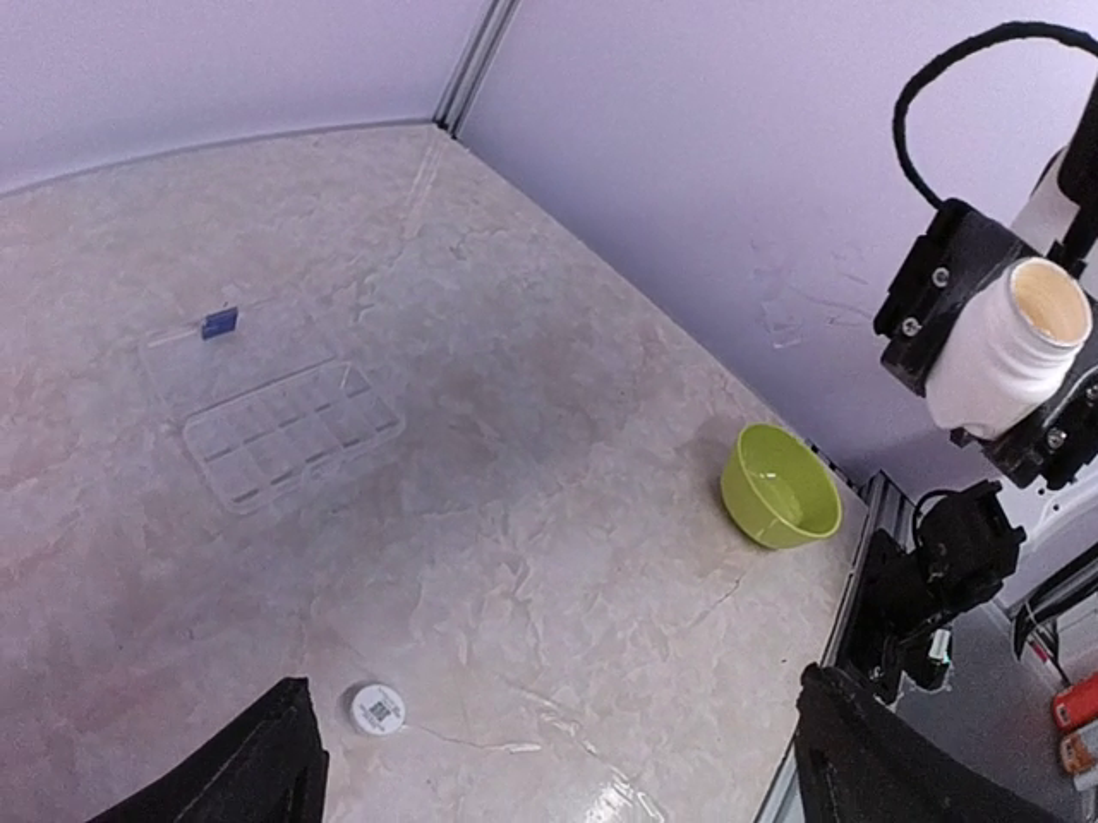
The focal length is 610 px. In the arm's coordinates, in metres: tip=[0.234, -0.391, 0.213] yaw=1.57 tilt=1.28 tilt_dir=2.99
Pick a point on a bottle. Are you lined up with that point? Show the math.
Bottle: at (1019, 333)
Spot straight below the gripper: (359, 817)
Offset right in the image ≈ 0.061 m
Offset up in the image ≈ 0.044 m
Image right, in the arm's axes = (cos(yaw), sin(yaw)) = (cos(1.57), sin(1.57)) = (0.001, 1.000)
Image up, in the arm's axes = (-sin(yaw), cos(yaw)) = (-1.000, 0.001)
Move = offset right · image right + offset up · image up = 0.061 · (0.001, 1.000) + 0.044 · (-1.000, 0.001) = (-0.044, 0.061) m
New position = tip + move = (0.234, -0.391) + (-0.044, 0.061) = (0.190, -0.330) m
Length of the move = √((-0.044)² + 0.061²) = 0.075 m
Lined up (within 0.02 m)? 0.075 ≥ 0.02, so no
